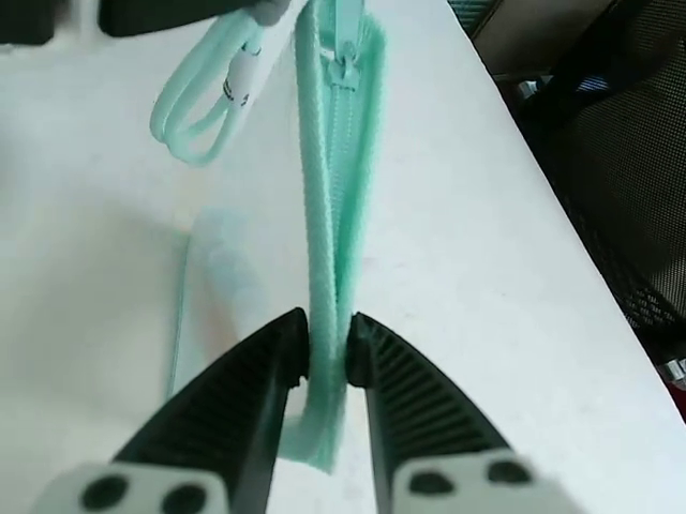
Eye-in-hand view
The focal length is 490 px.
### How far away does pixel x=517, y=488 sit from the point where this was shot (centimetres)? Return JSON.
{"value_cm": 7.6}

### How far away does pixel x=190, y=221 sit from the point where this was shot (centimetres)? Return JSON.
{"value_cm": 32.8}

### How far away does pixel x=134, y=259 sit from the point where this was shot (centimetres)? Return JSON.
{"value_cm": 30.6}

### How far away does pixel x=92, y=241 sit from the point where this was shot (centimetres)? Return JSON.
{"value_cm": 30.0}

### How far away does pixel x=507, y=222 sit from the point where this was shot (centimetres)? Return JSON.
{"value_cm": 46.5}

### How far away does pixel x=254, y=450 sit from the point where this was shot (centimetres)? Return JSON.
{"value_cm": 8.8}

